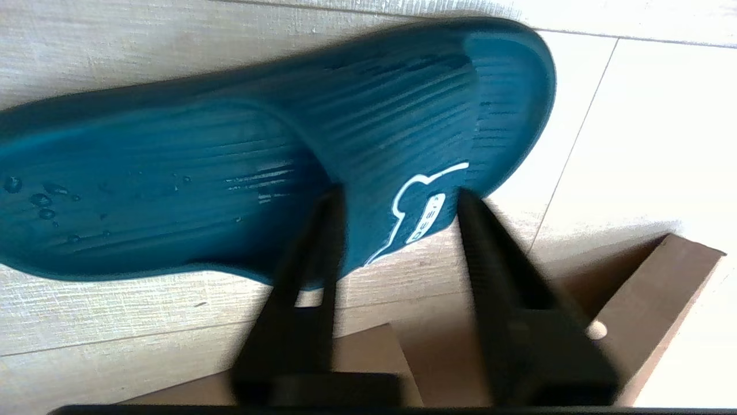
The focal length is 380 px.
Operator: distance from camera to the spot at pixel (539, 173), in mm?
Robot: In camera coordinates, the spot at pixel (539, 173) has a depth of 270mm.
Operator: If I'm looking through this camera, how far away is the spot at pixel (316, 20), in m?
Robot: In this image, the depth of the spot at pixel (316, 20) is roughly 0.177m.
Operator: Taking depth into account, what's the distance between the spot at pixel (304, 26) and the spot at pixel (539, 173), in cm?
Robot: The real-world distance between the spot at pixel (304, 26) and the spot at pixel (539, 173) is approximately 19.0cm.
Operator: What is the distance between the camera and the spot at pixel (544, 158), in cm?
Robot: Seen from the camera, the spot at pixel (544, 158) lies at a depth of 26.4cm.
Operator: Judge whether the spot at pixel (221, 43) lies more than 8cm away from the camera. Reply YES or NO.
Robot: YES
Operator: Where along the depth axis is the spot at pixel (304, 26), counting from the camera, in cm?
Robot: Looking through the camera, the spot at pixel (304, 26) is about 17.7cm away.
